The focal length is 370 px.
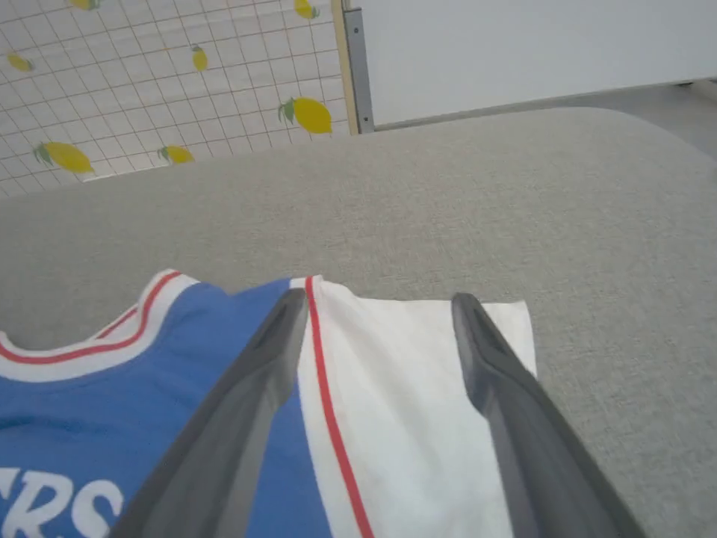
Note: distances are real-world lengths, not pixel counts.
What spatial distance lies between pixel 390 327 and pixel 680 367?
0.150 meters

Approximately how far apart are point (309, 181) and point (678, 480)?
0.302 meters

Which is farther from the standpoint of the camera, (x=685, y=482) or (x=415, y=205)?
(x=415, y=205)

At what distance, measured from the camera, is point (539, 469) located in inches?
2.37

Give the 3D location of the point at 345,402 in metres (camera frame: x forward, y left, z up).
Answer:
(0.179, 0.006, -0.065)

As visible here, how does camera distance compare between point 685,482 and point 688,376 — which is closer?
point 685,482

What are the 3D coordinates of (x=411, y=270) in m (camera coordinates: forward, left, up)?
(0.235, -0.034, -0.001)

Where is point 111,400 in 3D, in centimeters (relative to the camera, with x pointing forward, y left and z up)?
(18.3, 12.4, -6.6)

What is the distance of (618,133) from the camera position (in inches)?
13.66

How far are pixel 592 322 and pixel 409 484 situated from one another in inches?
5.19

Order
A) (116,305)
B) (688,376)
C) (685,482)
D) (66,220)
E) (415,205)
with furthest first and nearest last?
(66,220), (415,205), (116,305), (688,376), (685,482)

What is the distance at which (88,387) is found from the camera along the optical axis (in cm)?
18.9

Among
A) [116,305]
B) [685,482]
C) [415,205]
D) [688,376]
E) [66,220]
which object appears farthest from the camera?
[66,220]

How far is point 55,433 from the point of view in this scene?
0.173 metres

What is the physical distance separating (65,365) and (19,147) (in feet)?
2.955

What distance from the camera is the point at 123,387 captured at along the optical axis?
18.8 centimetres

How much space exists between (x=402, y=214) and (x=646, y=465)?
7.83 inches

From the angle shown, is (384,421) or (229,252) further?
(229,252)

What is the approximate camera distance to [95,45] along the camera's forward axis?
0.678 meters

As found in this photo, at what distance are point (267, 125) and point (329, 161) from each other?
0.540 metres

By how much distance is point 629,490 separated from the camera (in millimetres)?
149

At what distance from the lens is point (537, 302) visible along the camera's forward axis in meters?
0.210

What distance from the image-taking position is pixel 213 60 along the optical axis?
716 mm
